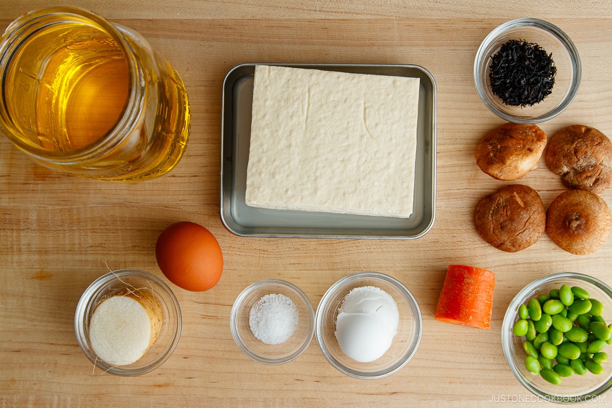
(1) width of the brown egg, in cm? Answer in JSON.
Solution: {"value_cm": 4.6}
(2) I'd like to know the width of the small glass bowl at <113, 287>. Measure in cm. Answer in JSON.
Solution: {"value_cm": 8.4}
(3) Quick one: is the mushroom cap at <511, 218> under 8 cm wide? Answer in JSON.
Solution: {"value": true}
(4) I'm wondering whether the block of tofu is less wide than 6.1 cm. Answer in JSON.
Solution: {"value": false}
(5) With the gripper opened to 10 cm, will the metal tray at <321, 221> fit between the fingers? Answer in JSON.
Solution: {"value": false}
